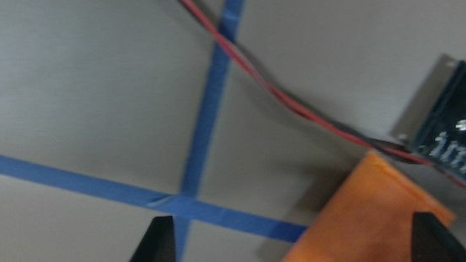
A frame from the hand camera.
gripper line-up move for the plain orange cylinder: 1.1 inches to the right and 0.3 inches down
